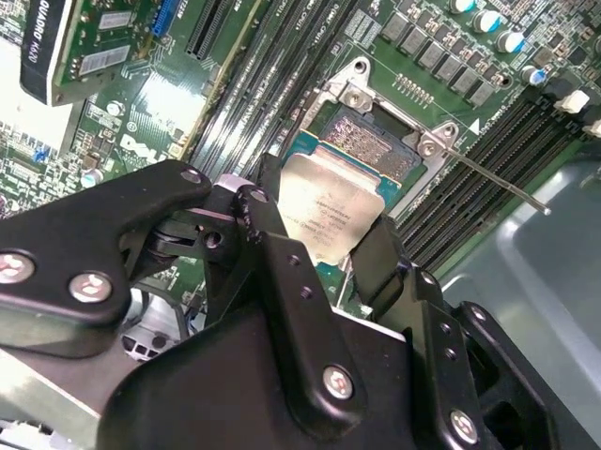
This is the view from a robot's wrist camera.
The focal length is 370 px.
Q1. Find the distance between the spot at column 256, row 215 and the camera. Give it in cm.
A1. 10.3 cm.

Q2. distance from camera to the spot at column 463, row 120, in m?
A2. Maybe 0.186 m.

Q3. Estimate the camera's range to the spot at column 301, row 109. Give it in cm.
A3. That's 18.6 cm.

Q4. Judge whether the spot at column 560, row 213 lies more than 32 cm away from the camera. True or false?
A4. False.

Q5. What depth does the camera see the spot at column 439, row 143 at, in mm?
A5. Maybe 188 mm.

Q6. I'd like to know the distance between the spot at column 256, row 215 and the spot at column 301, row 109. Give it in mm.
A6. Around 100 mm.

